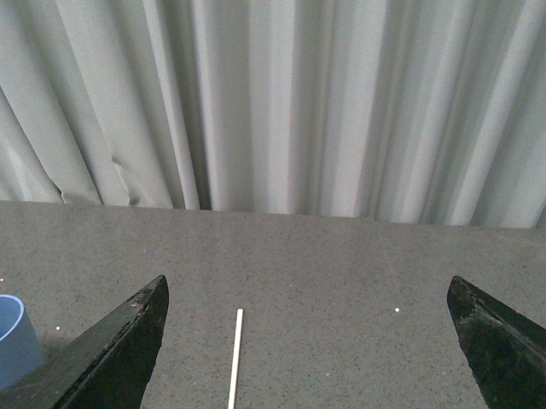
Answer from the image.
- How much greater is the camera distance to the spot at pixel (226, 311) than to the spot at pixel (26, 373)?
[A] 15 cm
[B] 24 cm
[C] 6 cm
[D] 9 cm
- [A] 15 cm
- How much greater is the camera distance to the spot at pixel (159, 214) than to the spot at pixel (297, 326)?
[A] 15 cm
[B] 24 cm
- [B] 24 cm
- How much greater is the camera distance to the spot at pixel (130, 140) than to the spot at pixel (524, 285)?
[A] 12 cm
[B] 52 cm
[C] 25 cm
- [A] 12 cm
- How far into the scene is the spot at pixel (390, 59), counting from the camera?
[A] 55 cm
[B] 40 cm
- [A] 55 cm
